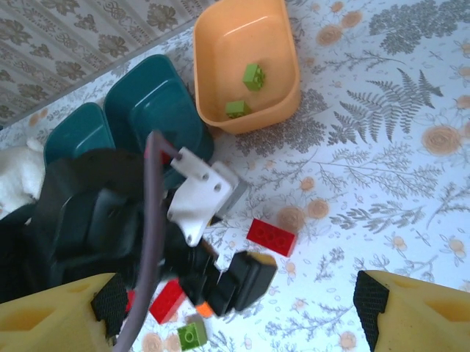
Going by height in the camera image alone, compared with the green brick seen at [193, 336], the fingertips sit higher.
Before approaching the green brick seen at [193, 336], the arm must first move 6.1 cm to the left and 30.0 cm down.
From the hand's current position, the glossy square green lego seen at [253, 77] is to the right.
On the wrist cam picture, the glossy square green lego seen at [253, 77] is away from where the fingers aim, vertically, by 2.1 cm up.
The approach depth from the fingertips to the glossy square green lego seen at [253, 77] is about 41.1 cm.
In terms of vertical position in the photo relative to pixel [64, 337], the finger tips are further up.
